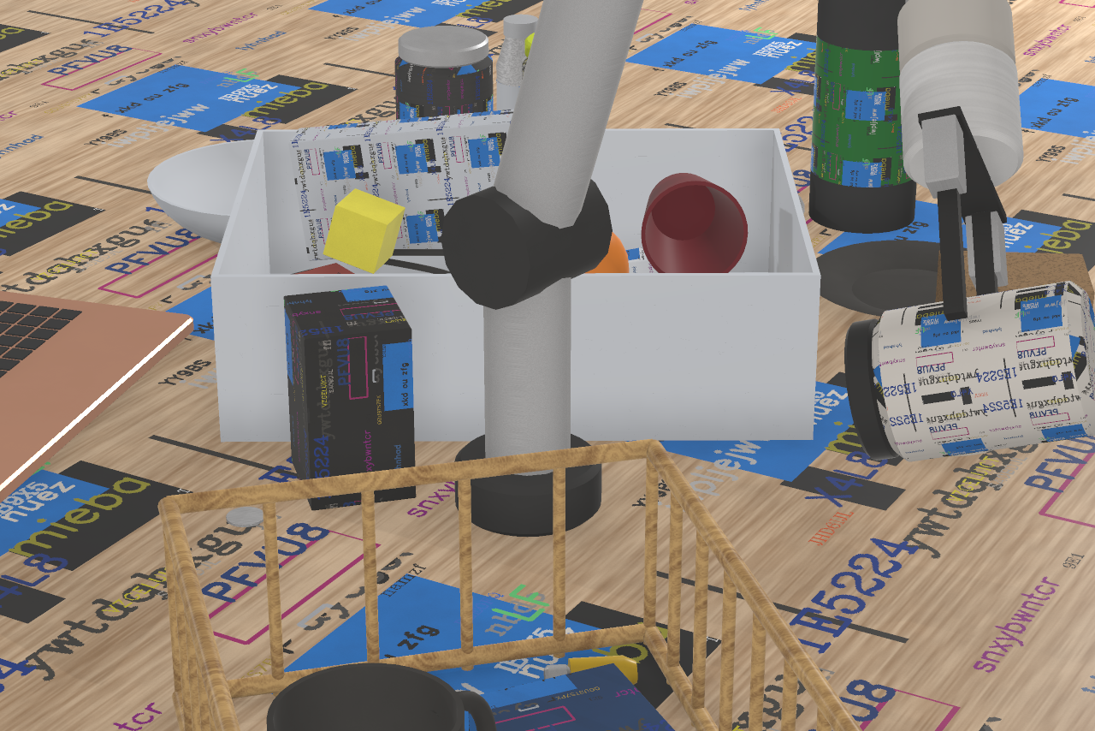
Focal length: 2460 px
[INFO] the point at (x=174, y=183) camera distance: 2.04 meters
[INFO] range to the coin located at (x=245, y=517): 1.56 meters
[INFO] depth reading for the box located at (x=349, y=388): 1.54 meters
